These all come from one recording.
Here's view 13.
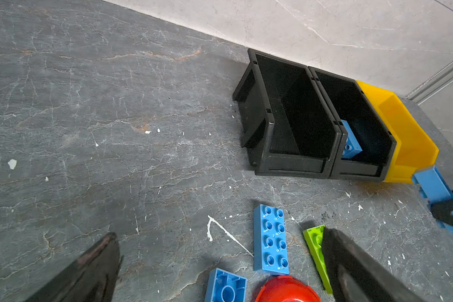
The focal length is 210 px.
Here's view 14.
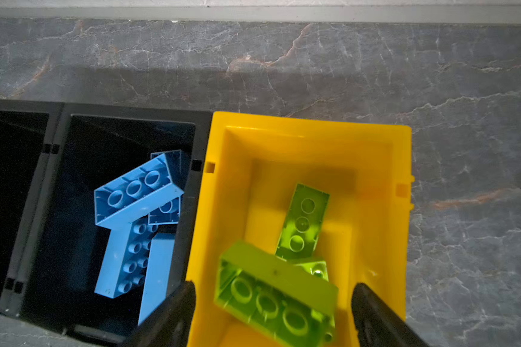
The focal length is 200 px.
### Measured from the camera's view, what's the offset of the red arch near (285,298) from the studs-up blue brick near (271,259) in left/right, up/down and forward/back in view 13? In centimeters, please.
1.2 right, 3.0 down and 1.1 back

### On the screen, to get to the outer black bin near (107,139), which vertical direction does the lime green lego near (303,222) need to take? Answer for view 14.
up

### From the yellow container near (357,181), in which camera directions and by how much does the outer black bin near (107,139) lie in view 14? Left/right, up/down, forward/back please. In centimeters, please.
21.9 left, 3.5 up and 0.8 back

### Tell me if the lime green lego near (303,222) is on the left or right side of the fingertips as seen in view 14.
right

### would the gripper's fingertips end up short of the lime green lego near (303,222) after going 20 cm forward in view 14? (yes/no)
No

